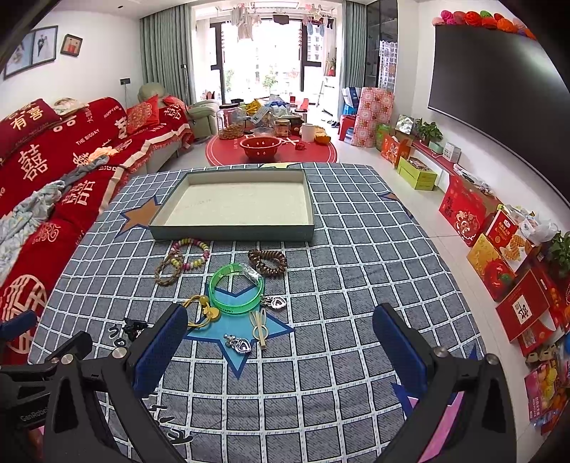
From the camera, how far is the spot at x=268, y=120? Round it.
1.23 metres
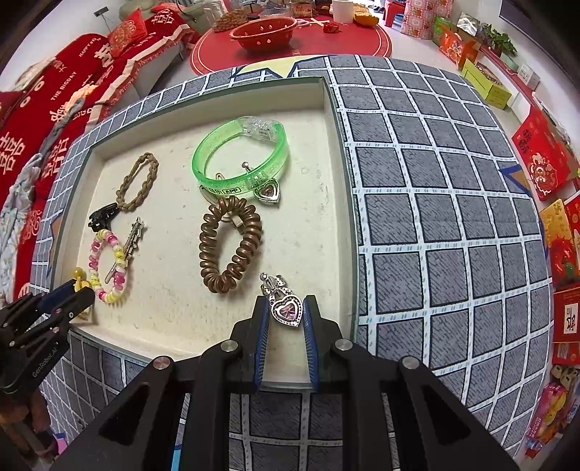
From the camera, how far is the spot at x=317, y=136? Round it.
0.16 metres
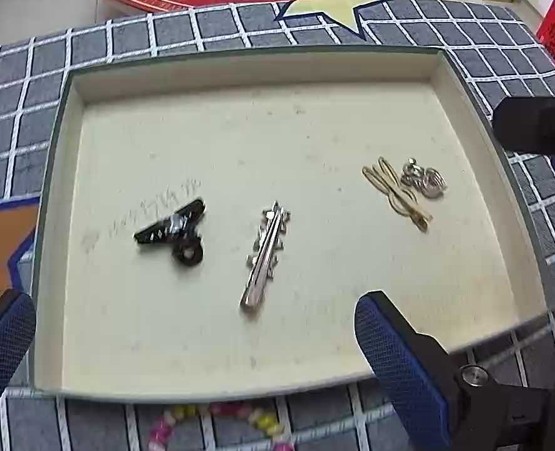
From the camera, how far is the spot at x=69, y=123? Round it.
0.22 metres
